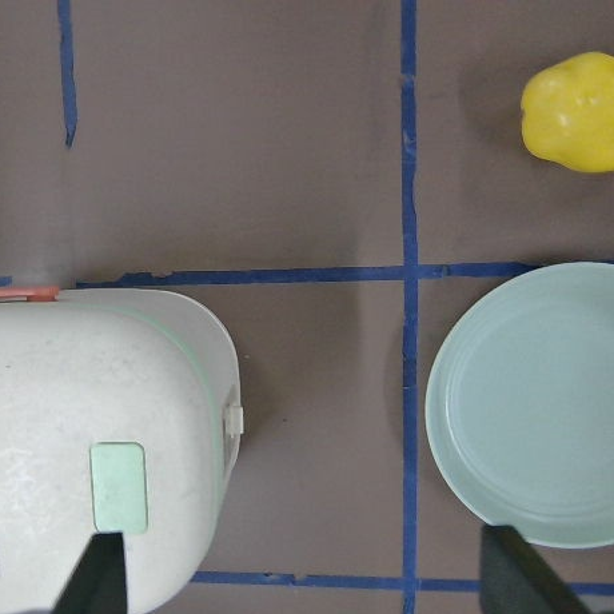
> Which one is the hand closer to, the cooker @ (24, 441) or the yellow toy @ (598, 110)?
the cooker
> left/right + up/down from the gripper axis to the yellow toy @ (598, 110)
right: 19.5 cm, up: 16.5 cm
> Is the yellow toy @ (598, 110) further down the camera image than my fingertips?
no
